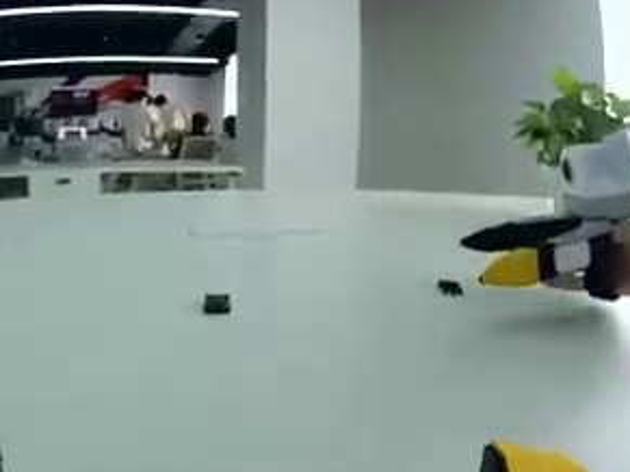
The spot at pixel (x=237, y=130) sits 3.4 m from the camera.
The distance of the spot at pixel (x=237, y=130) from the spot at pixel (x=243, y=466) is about 3.4 m.
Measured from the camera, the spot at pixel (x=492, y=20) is 2.6 m away.
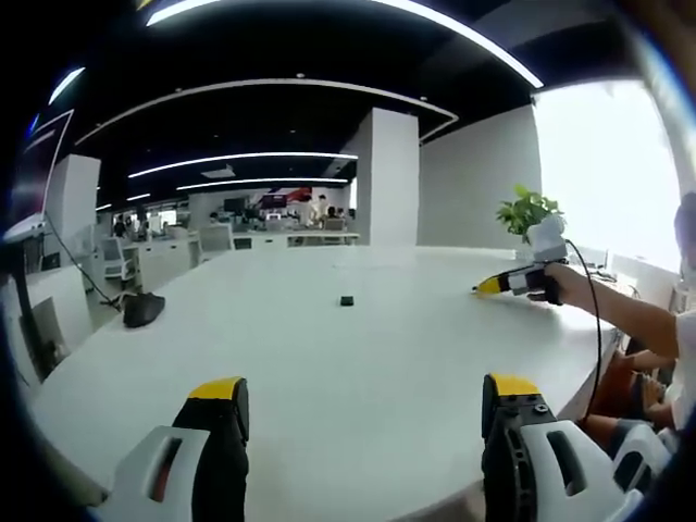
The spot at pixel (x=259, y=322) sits 0.3 m from the camera.
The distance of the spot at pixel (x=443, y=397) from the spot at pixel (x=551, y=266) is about 0.3 m.
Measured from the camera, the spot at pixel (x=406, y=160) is 2.9 m away.
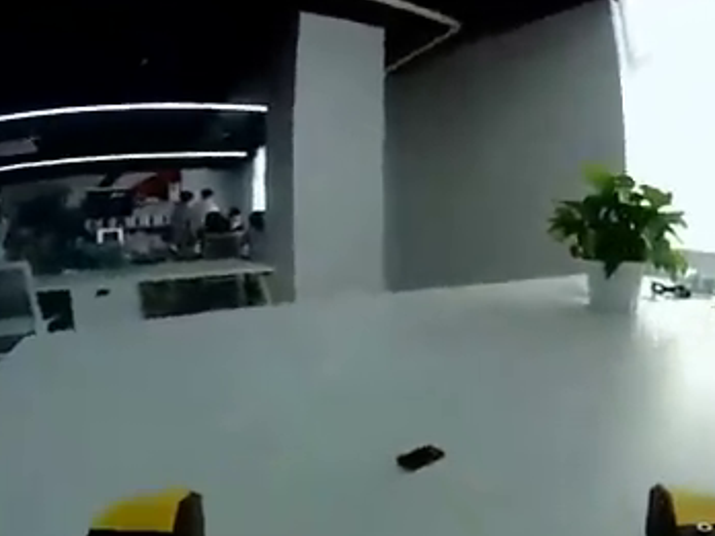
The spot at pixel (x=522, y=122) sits 2.7 m from the camera.
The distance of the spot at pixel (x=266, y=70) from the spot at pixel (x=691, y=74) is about 3.2 m.
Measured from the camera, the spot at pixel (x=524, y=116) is 2.7 m away.
